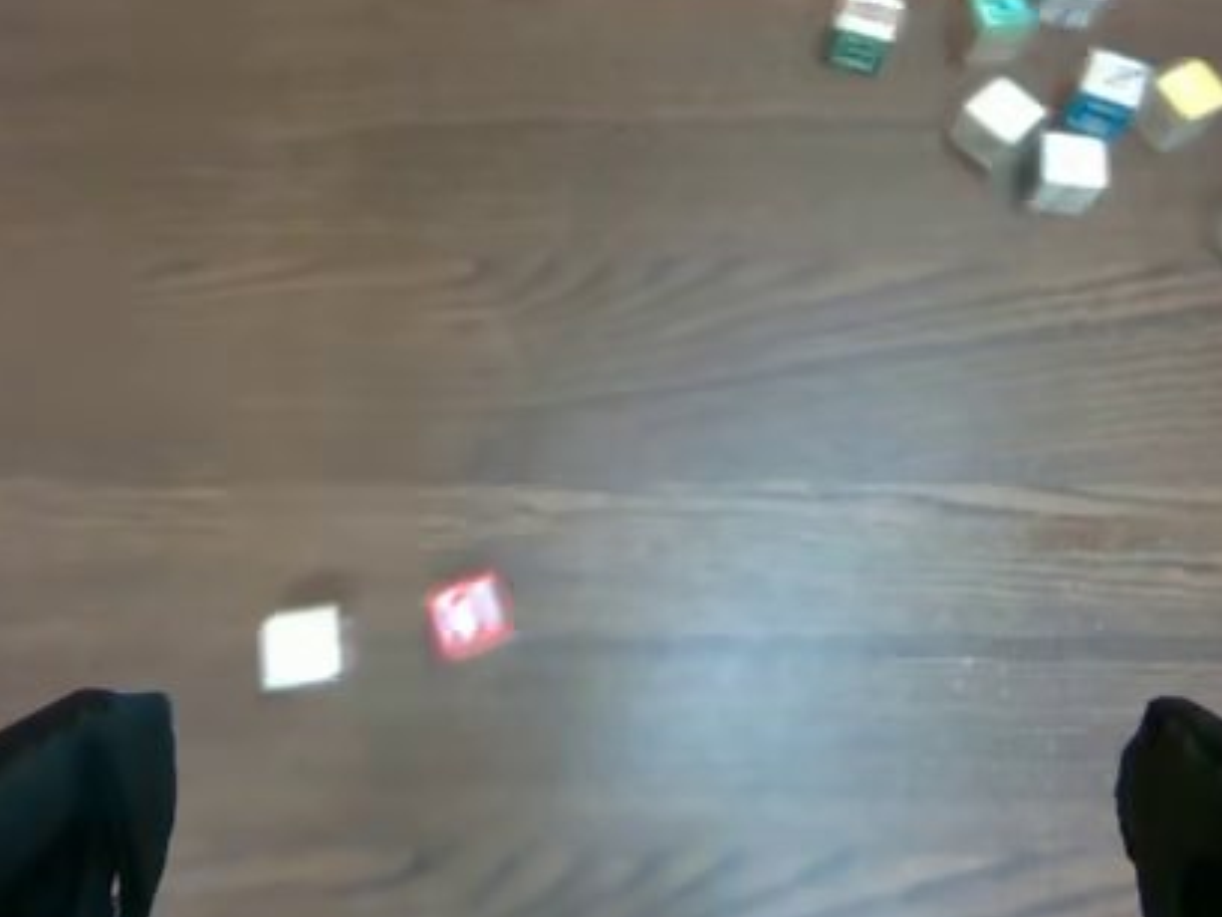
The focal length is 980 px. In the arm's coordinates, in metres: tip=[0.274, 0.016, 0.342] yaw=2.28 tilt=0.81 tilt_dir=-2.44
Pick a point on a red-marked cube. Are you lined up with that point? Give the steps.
Red-marked cube: pixel (467, 616)
Spot straight below the gripper: (594, 759)
Offset right in the picture ≈ -0.054 m
Offset up in the picture ≈ 0.057 m
Picture right, in the arm's axes = (cos(yaw), sin(yaw)) = (cos(2.28), sin(2.28)) = (-0.651, 0.759)
Picture up, in the arm's axes = (-sin(yaw), cos(yaw)) = (-0.759, -0.651)
Move = offset right × picture right + offset up × picture up = -0.054 × (-0.651, 0.759) + 0.057 × (-0.759, -0.651) = (-0.008, -0.078) m
New position = tip + move = (0.274, 0.016) + (-0.008, -0.078) = (0.266, -0.062) m
Length of the move = √((-0.008)² + (-0.078)²) = 0.078 m
Lined up (within 0.02 m)? 0.078 ≥ 0.02, so no
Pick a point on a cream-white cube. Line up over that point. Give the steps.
Cream-white cube: pixel (303, 649)
Spot straight below the gripper: (594, 759)
Offset right in the picture ≈ -0.124 m
Offset up in the picture ≈ 0.042 m
Picture right, in the arm's axes = (cos(yaw), sin(yaw)) = (cos(2.28), sin(2.28)) = (-0.651, 0.759)
Picture up, in the arm's axes = (-sin(yaw), cos(yaw)) = (-0.759, -0.651)
Move = offset right × picture right + offset up × picture up = -0.124 × (-0.651, 0.759) + 0.042 × (-0.759, -0.651) = (0.049, -0.121) m
New position = tip + move = (0.274, 0.016) + (0.049, -0.121) = (0.323, -0.105) m
Length of the move = √(0.049² + (-0.121)²) = 0.131 m
Lined up before moving (within 0.02 m)? 0.131 ≥ 0.02, so no
